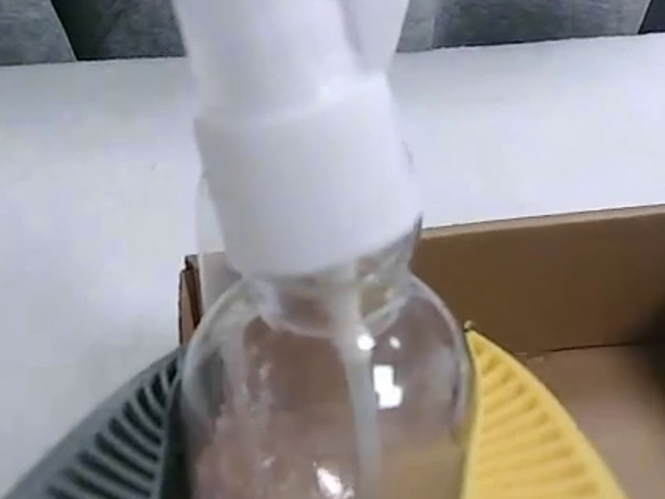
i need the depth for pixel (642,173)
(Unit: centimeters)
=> 30.7 centimeters.
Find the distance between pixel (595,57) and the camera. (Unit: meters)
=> 0.383 meters.
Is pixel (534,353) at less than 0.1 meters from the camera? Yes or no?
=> No.
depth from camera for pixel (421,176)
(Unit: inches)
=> 11.5 inches.
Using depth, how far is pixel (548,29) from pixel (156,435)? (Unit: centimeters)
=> 32.4 centimeters.
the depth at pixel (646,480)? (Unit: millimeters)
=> 186 millimeters.
